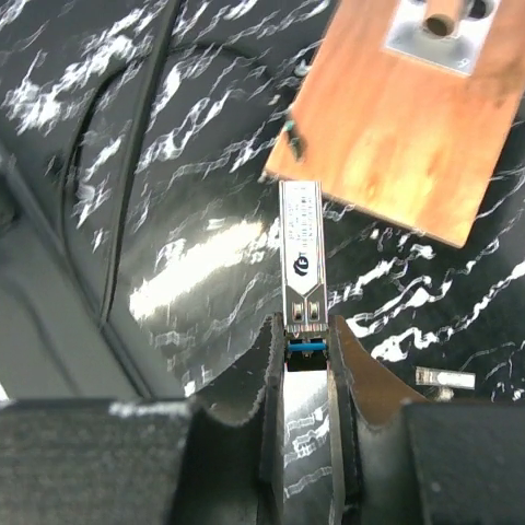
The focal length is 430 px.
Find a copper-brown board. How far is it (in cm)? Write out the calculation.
Position in the image: (405, 136)
Opposite edges: (318, 50), (510, 125)
Span in pixels = sqrt((510 - 318)**2 + (125 - 50)**2) = 206 px
True span ~ 22.1 cm
Depth = focal length * true span / span in pixels = 430 * 22.1 / 206 = 46.1 cm
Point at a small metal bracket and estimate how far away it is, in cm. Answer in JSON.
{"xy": [456, 54], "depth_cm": 45.5}
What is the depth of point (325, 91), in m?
0.46
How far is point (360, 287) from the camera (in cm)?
44.5
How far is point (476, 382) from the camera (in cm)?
42.4
